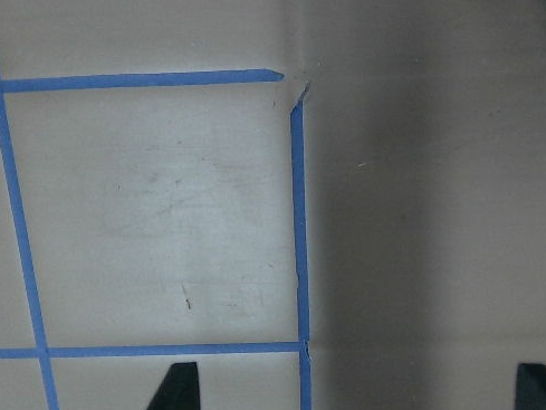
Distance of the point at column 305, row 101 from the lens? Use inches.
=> Approx. 16.2 inches.
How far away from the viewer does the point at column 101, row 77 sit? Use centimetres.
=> Approx. 42.0 centimetres.
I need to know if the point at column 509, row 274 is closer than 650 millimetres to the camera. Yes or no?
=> Yes.
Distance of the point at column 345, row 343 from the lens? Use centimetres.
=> Approx. 46.6 centimetres.
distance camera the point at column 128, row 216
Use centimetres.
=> Approx. 45.0 centimetres.
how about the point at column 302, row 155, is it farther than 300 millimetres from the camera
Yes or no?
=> Yes.
